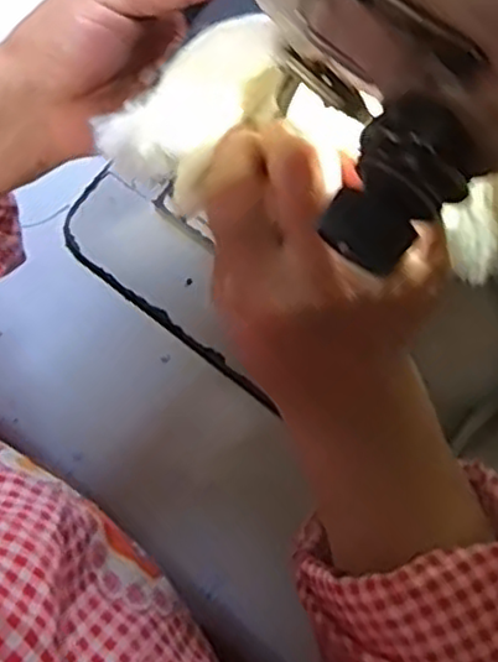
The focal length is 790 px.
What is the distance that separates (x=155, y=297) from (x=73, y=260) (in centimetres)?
5.5

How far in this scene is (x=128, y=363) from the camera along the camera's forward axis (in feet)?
1.55

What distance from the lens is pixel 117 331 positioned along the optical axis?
471 millimetres

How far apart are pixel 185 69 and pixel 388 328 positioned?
108 mm

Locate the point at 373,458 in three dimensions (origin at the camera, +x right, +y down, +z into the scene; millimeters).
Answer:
(44, 43, 301)

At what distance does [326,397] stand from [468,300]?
220 millimetres

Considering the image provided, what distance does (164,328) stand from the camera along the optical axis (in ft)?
1.54

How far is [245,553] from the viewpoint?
0.46 metres

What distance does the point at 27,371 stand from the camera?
471mm

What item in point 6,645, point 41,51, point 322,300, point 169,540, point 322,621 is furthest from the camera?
point 169,540

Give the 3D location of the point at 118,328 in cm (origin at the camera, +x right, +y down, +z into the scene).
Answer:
(-7.7, -0.3, 47.1)

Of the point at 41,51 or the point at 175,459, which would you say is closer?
the point at 41,51

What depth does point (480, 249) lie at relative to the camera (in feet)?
1.06

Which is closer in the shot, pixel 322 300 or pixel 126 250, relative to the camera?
pixel 322 300

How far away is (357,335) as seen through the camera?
0.27 meters

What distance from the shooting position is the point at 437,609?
28.9cm

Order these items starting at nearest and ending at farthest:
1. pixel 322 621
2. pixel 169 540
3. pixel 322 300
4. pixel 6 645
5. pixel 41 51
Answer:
pixel 6 645 → pixel 322 300 → pixel 41 51 → pixel 322 621 → pixel 169 540

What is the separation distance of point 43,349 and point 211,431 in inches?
4.24

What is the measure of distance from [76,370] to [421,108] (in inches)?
13.94

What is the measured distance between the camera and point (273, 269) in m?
0.25

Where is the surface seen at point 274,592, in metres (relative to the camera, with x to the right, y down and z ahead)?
(0.013, 0.134, 0.457)

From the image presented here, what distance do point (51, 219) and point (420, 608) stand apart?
0.30 meters
